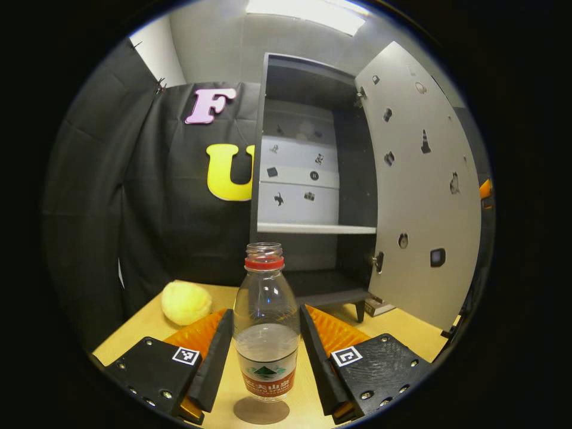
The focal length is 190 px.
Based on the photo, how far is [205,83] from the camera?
92.1 centimetres

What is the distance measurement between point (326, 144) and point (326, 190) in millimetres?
240

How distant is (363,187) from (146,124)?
4.000 ft

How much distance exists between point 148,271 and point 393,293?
1.048m

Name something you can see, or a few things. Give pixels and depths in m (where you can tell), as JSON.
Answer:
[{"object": "round coaster", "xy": [261, 410]}, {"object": "cabinet", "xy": [303, 179], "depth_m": 0.728}, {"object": "yellow ball", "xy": [186, 302], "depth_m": 0.398}, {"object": "desk", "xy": [410, 330]}, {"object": "bottle", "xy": [266, 333], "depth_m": 0.109}]

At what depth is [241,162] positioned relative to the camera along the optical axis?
85.6 centimetres

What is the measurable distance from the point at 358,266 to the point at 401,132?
43.9 cm

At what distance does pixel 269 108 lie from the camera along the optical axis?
0.721 m

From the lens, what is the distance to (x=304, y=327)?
4.74 inches

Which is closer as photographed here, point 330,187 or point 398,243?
point 398,243

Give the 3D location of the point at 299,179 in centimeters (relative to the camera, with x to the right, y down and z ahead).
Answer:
(5.4, -15.3, 72.3)

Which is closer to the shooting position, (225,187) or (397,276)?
(397,276)

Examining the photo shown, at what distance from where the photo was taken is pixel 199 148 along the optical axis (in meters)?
0.830

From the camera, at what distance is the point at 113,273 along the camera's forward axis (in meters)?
0.637

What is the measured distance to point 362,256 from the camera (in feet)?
1.709

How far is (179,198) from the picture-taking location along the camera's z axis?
77.5 cm

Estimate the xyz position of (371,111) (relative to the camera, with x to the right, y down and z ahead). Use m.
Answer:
(0.280, -0.364, 0.470)

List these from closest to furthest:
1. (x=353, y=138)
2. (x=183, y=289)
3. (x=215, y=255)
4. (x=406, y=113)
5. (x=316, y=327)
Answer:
(x=316, y=327), (x=406, y=113), (x=183, y=289), (x=353, y=138), (x=215, y=255)
